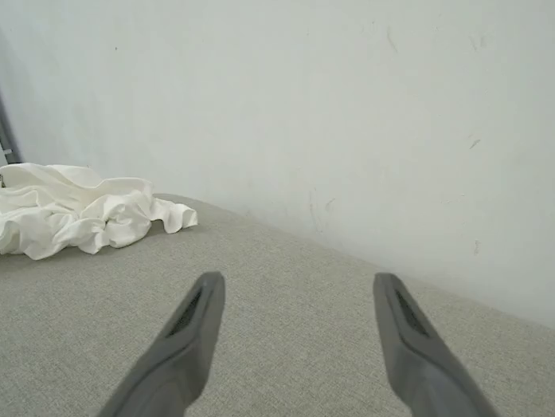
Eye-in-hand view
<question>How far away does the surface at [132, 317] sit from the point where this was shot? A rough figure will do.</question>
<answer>34 cm from the camera.</answer>
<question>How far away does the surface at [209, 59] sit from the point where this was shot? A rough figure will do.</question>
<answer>68 cm from the camera.</answer>
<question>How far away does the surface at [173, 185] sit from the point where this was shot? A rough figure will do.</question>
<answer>90 cm from the camera.</answer>
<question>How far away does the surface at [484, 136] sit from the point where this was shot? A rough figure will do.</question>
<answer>42 cm from the camera.</answer>
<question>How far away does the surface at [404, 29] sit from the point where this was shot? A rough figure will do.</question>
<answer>44 cm from the camera.</answer>
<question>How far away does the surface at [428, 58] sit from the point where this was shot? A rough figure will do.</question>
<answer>44 cm from the camera.</answer>
